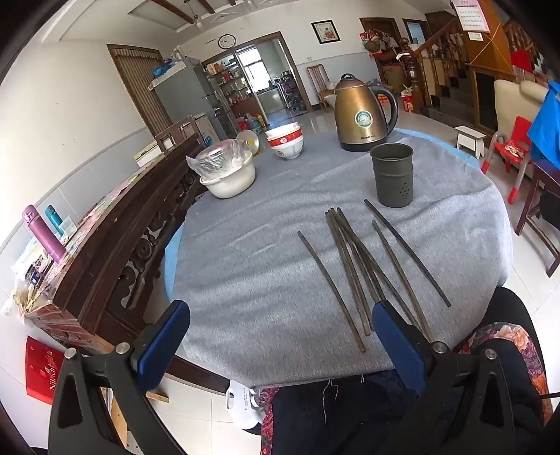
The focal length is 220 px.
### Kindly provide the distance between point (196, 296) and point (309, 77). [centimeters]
about 477.7 centimeters

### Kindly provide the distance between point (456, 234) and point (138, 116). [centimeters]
about 289.4 centimeters

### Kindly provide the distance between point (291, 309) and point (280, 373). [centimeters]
about 9.6 centimeters

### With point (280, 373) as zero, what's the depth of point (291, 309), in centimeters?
about 7.4 centimeters

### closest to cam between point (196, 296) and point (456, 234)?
point (456, 234)

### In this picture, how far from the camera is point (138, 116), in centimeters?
about 182.1 centimeters

